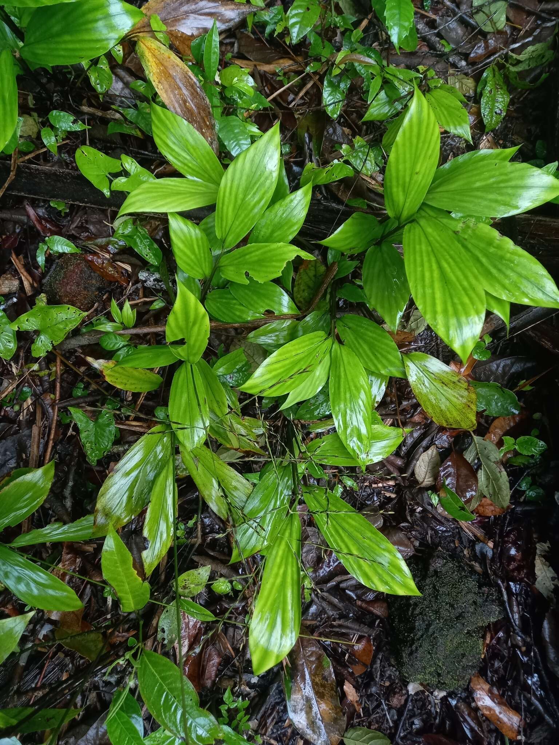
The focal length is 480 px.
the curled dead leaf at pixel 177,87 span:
14.8 cm.
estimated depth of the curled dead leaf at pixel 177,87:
51.0 cm.
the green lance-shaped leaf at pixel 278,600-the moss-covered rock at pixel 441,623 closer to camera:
The green lance-shaped leaf.
